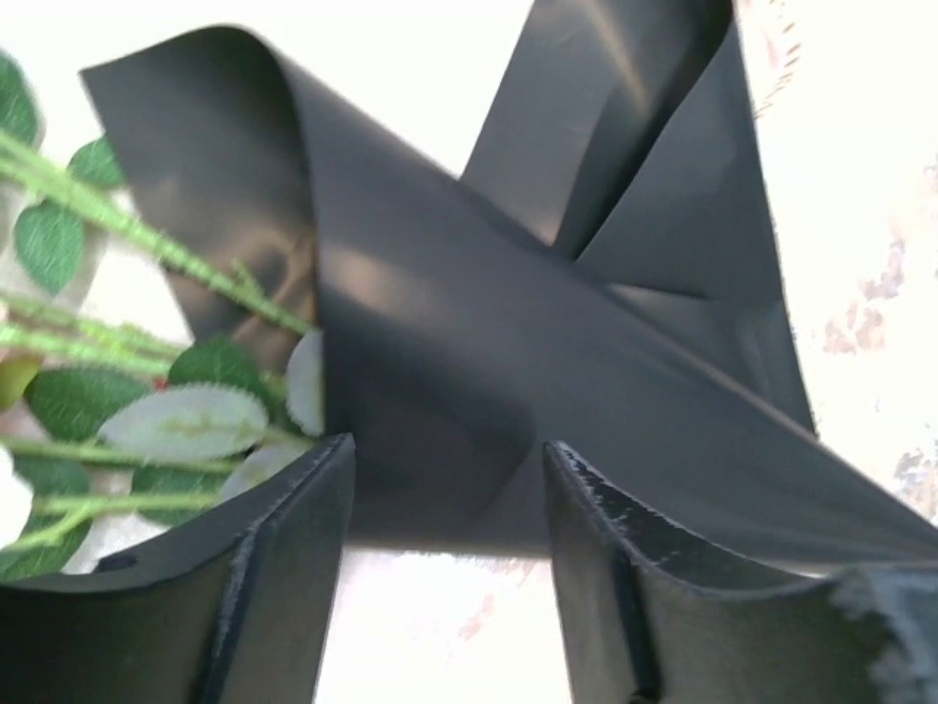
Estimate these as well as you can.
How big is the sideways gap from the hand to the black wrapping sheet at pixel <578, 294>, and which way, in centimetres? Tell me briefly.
Maybe 4.0 centimetres right.
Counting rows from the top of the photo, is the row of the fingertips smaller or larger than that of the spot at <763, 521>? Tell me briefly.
The row number is smaller for the fingertips.
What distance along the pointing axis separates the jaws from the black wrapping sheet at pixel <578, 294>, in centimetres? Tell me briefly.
Around 5.5 centimetres to go.
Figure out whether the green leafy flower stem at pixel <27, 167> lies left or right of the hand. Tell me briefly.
Left!
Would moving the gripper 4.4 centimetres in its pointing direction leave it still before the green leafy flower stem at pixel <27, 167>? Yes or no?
yes
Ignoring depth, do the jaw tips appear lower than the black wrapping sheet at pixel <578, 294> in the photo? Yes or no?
Yes.
